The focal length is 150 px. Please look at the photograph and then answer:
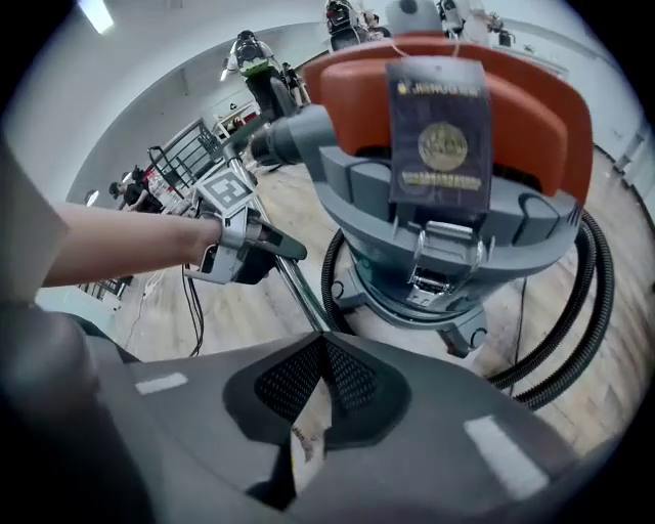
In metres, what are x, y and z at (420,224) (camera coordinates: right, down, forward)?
(0.057, -0.020, 0.083)

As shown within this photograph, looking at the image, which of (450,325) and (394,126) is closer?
(394,126)

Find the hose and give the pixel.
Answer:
[603,299]

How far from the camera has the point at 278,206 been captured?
80.2 cm

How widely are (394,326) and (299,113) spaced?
421mm

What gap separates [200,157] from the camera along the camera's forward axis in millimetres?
2655

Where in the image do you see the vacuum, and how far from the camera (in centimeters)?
(439, 134), 5.3 centimeters

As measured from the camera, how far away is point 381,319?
0.358 metres

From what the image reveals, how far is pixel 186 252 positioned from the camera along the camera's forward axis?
0.611 ft

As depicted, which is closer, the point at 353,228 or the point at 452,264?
the point at 452,264

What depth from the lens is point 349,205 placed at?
0.116 m

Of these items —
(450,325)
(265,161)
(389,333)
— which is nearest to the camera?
(265,161)

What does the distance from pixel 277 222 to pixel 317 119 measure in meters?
0.661

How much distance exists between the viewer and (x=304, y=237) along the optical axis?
60.8 centimetres

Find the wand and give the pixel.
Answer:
(302,298)

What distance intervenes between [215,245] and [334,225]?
0.441 meters

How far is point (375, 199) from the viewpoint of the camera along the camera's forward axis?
0.307 feet

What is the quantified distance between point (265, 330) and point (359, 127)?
0.533 meters

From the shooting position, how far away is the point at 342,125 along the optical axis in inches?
3.42

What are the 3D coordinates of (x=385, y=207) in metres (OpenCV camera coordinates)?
(0.038, -0.032, 0.092)
